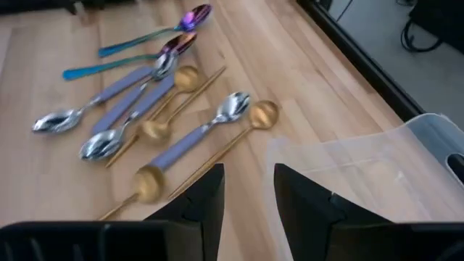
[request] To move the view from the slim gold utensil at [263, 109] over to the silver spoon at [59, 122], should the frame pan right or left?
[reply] left
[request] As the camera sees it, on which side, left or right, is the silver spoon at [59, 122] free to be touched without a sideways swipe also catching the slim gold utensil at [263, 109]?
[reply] left
